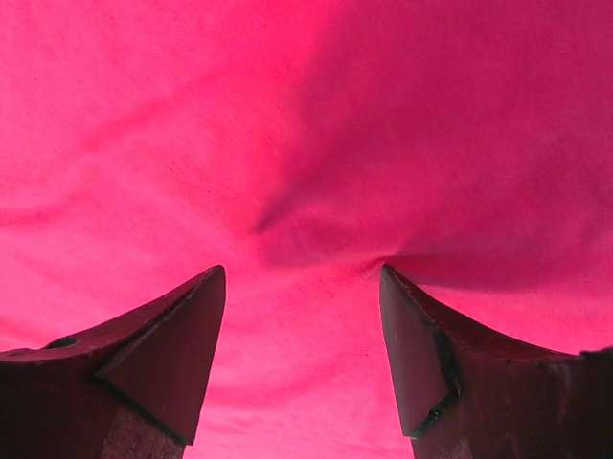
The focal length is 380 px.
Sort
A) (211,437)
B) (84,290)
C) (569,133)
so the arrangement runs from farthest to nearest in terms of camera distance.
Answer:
(211,437) → (84,290) → (569,133)

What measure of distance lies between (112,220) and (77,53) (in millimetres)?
76

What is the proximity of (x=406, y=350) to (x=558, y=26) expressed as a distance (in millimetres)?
89

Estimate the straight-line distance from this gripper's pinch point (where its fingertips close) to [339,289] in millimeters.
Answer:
22

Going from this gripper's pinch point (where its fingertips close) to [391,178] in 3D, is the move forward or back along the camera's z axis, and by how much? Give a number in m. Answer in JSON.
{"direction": "back", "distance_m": 0.026}

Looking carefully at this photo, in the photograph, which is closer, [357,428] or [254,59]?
[254,59]

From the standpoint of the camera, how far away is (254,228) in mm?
154

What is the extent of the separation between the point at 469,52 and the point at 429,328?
0.07 metres

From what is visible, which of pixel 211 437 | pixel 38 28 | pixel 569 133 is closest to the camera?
pixel 569 133

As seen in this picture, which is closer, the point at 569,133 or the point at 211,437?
the point at 569,133

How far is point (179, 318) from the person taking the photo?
3.93 inches

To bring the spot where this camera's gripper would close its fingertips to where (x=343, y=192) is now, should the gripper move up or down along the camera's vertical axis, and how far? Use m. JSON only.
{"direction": "up", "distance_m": 0.031}

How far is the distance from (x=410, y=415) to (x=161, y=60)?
132 mm

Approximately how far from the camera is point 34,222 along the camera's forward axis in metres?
0.19

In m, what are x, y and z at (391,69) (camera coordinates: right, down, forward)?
(0.021, -0.044, 0.103)

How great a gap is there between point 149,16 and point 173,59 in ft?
0.04

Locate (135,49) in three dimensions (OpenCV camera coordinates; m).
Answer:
(-0.059, -0.059, 0.123)

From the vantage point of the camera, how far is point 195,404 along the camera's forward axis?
0.11 m

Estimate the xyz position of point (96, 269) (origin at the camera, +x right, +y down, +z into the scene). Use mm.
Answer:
(-121, 23, 208)

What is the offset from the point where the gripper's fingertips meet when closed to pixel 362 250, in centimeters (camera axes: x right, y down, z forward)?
(2.4, -1.0, -0.5)

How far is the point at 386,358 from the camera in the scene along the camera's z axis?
0.18 m

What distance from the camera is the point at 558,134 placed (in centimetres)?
10.1

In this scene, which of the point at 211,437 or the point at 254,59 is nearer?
the point at 254,59

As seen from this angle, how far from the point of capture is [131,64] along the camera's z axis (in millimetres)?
126

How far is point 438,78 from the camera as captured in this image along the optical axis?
101 millimetres

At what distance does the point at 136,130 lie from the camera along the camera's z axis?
144 millimetres

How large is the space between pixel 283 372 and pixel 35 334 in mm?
178
